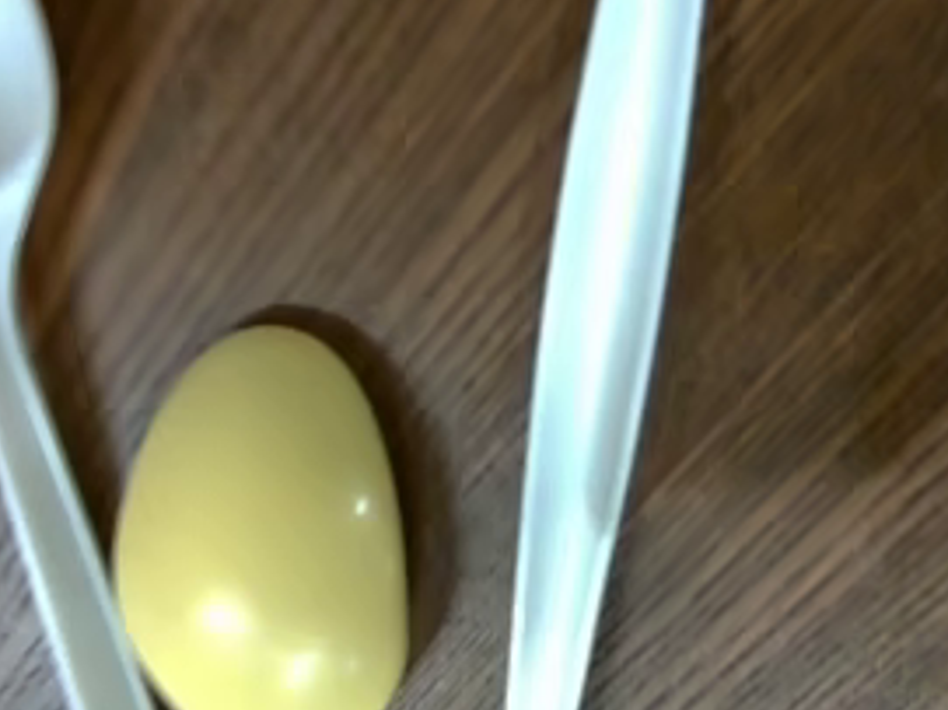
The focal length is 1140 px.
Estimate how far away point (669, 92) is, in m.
0.108
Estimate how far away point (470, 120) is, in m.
0.113
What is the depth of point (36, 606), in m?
0.140
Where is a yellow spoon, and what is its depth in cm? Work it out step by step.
Position in the image: (260, 536)
Opposite edges: (117, 556), (399, 532)
Size in pixels = sqrt((399 - 117)^2 + (556 - 532)^2) = 283 px
Physical size: about 3.2 cm
Depth = focal length * physical size / size in pixels = 1140 * 3.2 / 283 = 12.9 cm
